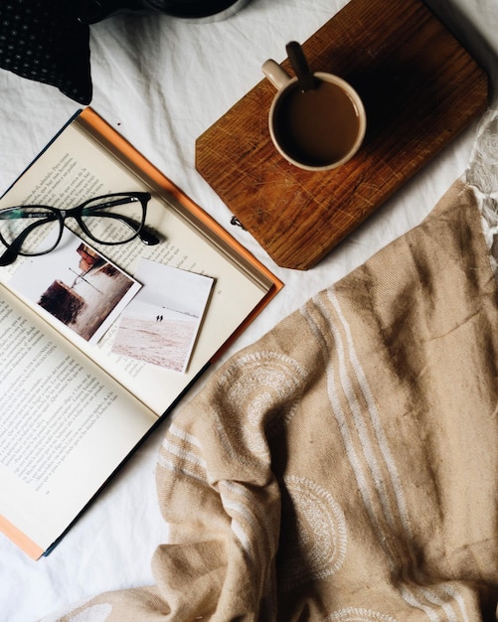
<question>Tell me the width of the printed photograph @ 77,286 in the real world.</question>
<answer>67 mm</answer>
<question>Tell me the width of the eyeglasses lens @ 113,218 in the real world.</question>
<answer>52 mm</answer>
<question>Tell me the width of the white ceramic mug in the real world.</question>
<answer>95 mm</answer>
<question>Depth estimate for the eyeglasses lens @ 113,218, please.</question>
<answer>770 mm</answer>
